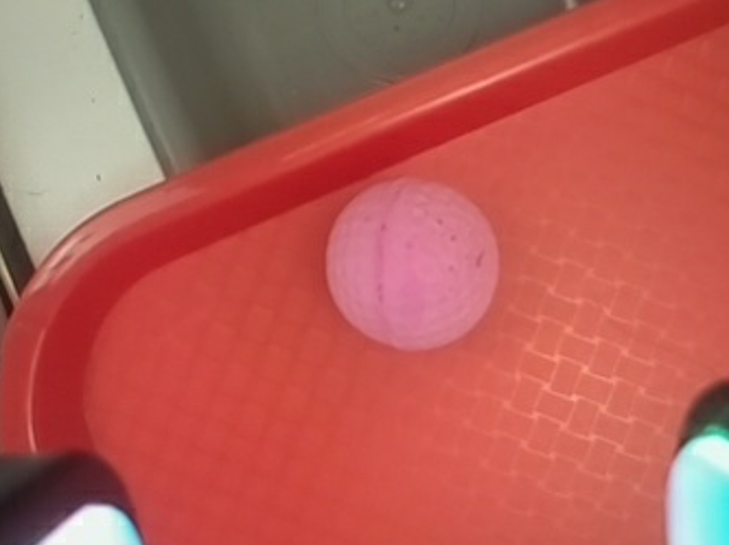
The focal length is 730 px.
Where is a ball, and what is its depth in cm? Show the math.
Position in the image: (412, 265)
Endpoints: (389, 345), (436, 183)
Apparent span = √((436 - 389)² + (345 - 183)²) = 169 px
Physical span ≈ 3.9 cm
Distance from the camera = focal length · physical span / apparent span = 730 · 3.9 / 169 = 16.8 cm
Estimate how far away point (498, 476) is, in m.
0.191
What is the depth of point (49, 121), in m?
0.201
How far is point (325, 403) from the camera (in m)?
0.191
